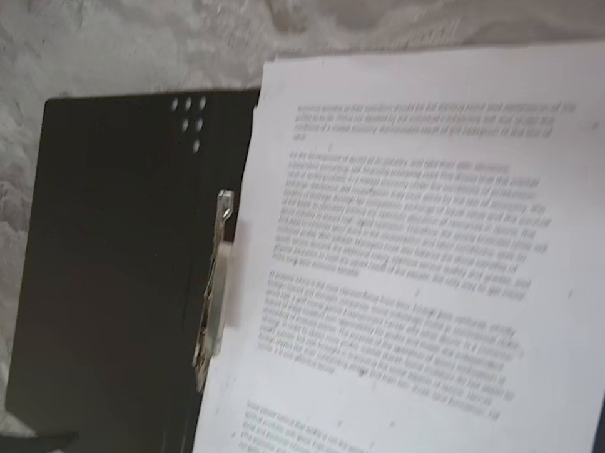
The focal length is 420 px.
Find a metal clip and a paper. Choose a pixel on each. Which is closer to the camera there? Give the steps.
Metal clip: pixel (222, 248), depth ≈ 28.8 cm
Paper: pixel (452, 189), depth ≈ 21.7 cm
Comparison: 21.7 < 28.8
Closer: paper
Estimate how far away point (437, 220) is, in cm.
22.0
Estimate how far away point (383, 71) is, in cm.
24.1
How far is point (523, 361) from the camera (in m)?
0.20
